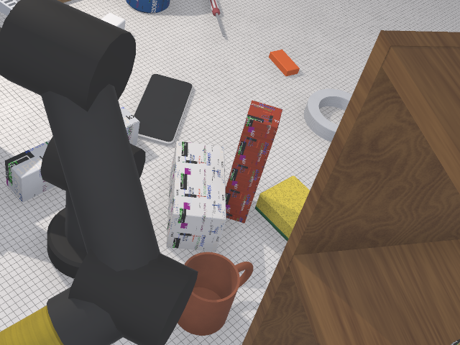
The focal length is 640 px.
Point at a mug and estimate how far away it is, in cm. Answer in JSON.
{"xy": [212, 287], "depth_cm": 82.3}
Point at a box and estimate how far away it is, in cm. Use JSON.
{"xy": [251, 159], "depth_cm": 82.9}
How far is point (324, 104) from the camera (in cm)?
113.4
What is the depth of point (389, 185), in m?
0.533
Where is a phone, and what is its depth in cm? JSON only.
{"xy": [162, 108], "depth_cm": 103.8}
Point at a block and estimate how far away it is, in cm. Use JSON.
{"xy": [284, 62], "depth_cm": 118.0}
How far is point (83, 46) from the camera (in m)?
0.508
